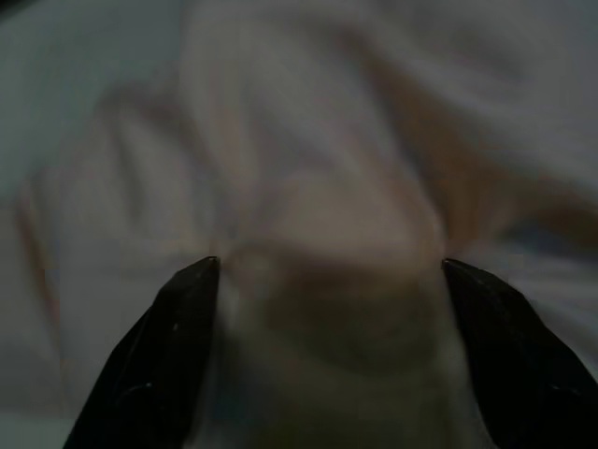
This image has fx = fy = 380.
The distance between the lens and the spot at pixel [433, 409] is 93 millimeters.
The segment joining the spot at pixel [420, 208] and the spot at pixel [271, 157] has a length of 43 millimeters.
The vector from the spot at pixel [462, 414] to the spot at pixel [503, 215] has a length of 53 millimeters.
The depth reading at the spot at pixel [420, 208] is 103 millimeters.
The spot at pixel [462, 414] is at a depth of 91 millimeters.
